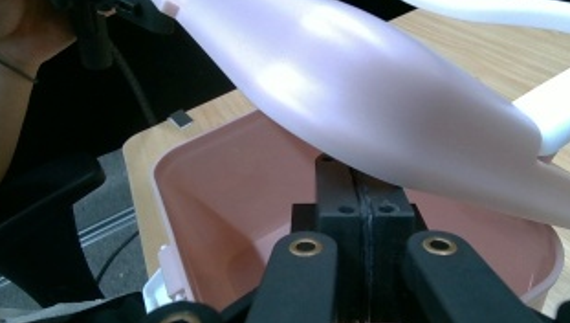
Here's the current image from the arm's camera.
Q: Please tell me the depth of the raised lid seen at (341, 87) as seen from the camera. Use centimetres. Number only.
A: 8.0
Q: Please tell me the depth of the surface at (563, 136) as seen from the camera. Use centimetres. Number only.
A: 9.3
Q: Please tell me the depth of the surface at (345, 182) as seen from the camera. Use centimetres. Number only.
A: 9.2
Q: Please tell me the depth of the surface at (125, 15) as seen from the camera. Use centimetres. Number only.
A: 24.8
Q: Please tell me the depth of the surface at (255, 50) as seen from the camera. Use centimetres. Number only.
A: 9.6
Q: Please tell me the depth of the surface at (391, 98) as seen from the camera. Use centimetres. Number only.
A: 7.7
